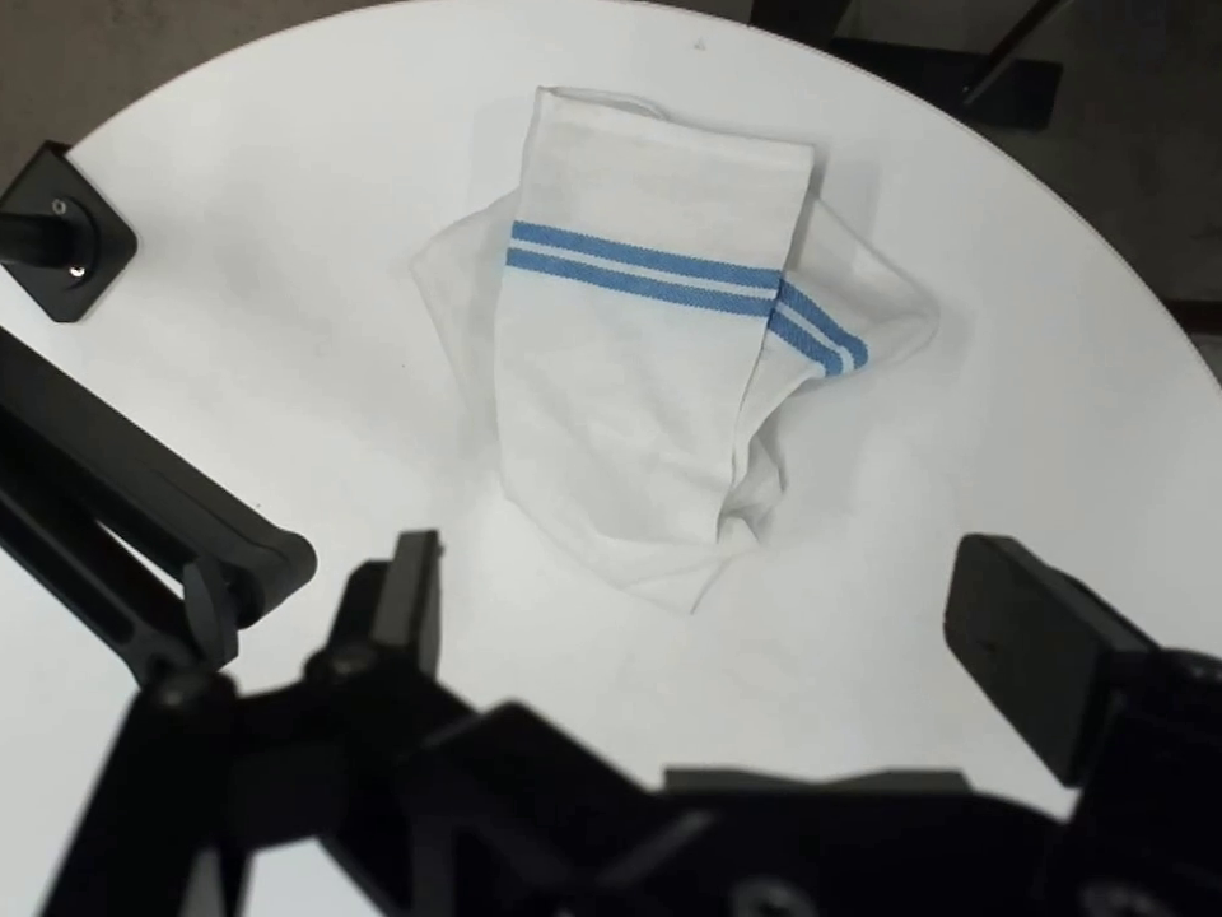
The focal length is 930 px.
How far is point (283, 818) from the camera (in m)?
0.114
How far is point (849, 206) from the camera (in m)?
0.479
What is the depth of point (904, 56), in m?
1.062
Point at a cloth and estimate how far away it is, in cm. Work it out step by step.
Position in the image: (642, 371)
Edges: (506, 495), (793, 143)
Apparent span = sqrt((793 - 506)**2 + (495 - 143)**2) = 454 px
Physical span ~ 24.2 cm
Depth = focal length * physical span / apparent span = 930 * 24.2 / 454 = 49.6 cm
